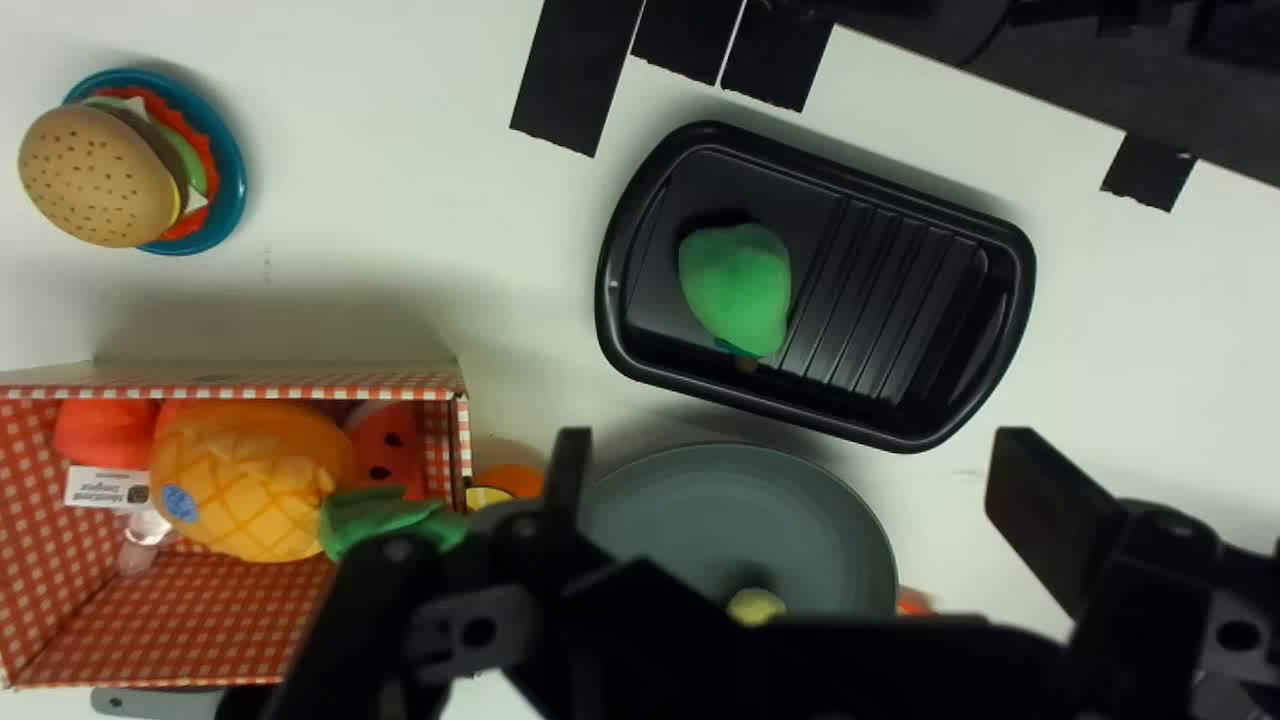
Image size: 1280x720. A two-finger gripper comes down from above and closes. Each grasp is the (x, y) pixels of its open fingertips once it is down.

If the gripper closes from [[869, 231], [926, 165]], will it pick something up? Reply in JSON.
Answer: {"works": true}

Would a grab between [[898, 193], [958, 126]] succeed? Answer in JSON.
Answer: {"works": false, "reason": "finger_hits_object"}

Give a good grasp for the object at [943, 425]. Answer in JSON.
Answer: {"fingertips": [[838, 226], [865, 138]]}

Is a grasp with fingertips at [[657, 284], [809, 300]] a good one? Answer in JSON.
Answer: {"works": true}

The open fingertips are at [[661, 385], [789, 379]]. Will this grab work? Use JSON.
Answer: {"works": false, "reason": "misses"}

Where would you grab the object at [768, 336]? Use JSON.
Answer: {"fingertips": [[668, 294], [797, 290]]}

